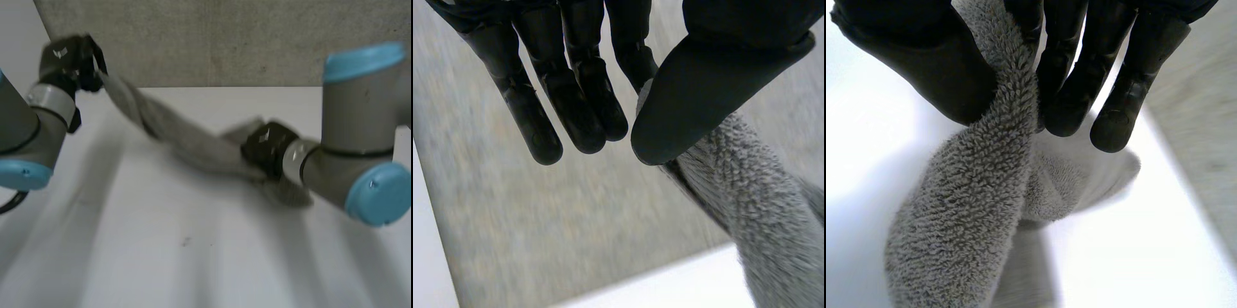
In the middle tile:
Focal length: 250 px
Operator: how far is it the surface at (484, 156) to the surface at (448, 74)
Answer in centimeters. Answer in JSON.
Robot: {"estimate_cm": 19.9}
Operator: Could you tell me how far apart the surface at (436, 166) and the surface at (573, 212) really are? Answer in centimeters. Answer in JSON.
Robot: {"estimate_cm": 31.2}
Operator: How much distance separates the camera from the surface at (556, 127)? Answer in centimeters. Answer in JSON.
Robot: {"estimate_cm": 57.9}
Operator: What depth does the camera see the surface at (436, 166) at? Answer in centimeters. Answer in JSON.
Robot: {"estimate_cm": 54.2}
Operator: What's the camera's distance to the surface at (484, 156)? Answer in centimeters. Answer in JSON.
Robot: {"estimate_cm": 55.5}
